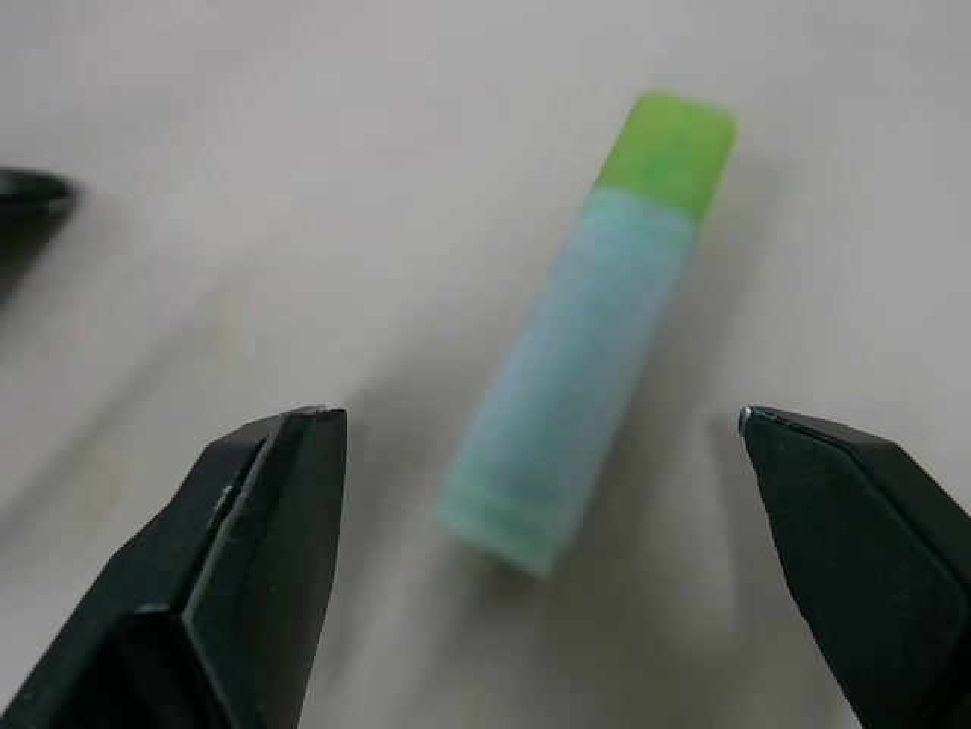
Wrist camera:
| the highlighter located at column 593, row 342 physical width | 0.023 m. |
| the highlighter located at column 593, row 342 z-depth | 0.108 m. |
